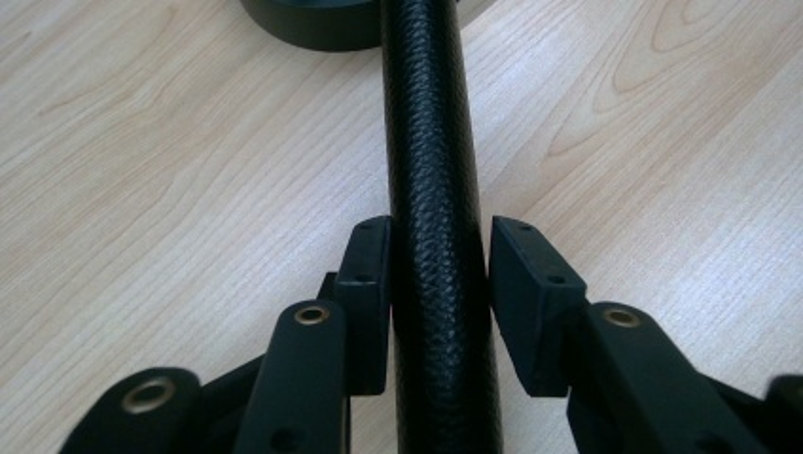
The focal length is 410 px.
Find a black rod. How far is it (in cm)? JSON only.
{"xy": [447, 400], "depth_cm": 8.5}
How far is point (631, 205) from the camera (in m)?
0.179
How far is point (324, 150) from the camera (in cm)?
20.4
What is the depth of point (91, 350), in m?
0.188
